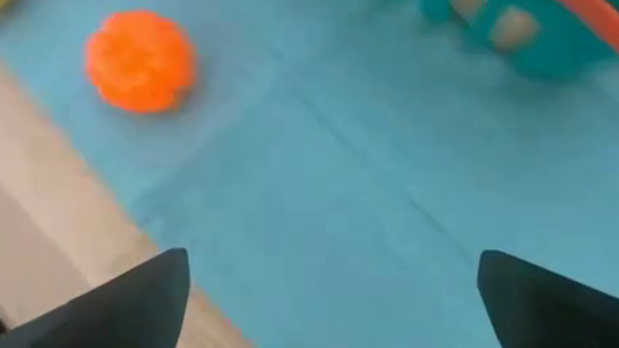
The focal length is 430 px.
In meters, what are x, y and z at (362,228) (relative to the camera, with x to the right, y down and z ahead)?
(0.027, 0.028, 0.219)

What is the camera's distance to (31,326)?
62 mm

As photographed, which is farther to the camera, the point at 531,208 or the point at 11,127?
the point at 11,127

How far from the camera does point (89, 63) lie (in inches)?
8.37

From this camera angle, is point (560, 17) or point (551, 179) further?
point (551, 179)

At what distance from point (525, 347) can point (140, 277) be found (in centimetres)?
7.9

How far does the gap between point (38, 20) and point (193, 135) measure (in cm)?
12.3

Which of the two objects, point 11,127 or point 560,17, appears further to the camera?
point 11,127

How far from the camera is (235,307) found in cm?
21.6

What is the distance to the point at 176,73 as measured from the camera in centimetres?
21.8

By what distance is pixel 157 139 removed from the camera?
9.34 inches

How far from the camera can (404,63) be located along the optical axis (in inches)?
9.27

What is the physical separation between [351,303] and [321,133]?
90 millimetres

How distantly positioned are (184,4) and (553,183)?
0.225m

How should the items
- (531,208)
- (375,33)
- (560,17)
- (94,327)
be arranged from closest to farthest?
(94,327), (560,17), (531,208), (375,33)

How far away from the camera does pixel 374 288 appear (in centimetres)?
21.2

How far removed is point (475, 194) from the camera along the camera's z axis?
218 millimetres

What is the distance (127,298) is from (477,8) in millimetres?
187

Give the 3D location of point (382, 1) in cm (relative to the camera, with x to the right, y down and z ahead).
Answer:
(4.1, -9.6, 24.3)

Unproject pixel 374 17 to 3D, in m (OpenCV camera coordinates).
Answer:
(0.036, -0.087, 0.242)

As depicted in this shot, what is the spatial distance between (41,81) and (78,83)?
0.078 feet

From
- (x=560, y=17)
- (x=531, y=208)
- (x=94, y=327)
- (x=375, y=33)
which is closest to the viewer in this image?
(x=94, y=327)

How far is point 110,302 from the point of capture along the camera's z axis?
0.069 metres
